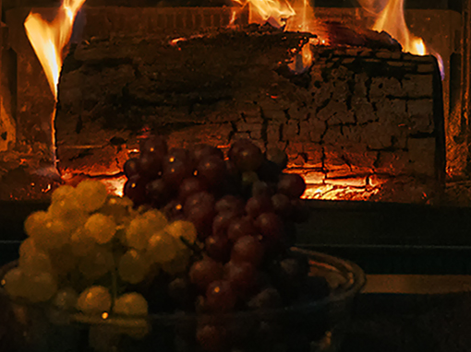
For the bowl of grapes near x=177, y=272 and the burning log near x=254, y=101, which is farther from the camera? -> The burning log is the more distant one.
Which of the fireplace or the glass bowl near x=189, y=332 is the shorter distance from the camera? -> The glass bowl, by the look of it.
